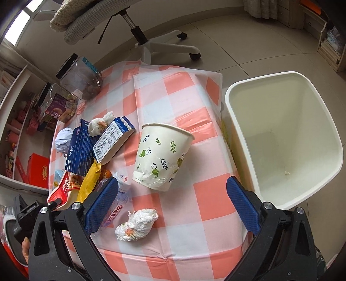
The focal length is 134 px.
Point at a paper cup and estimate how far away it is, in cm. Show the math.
Position in the image: (162, 157)
Endpoints: (144, 185), (171, 125)
Apparent size = √((171 - 144)² + (185 - 125)²) = 66 px
Real size ≈ 8.0 cm
Distance from the camera = focal length · real size / apparent size = 134 · 8.0 / 66 = 16.2 cm
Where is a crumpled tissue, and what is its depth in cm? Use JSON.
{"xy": [137, 224], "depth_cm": 15.6}
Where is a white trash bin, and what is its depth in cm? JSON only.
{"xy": [285, 138], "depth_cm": 31.0}
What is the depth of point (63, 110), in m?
0.351
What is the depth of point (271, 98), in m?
0.223
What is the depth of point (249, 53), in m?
0.525
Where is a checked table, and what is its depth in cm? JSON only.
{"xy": [173, 86], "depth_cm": 25.4}
